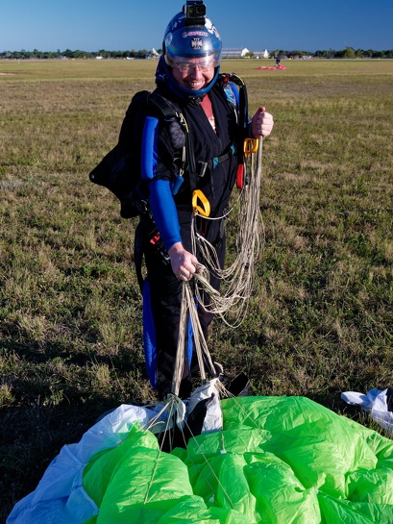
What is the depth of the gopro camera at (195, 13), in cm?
272.1
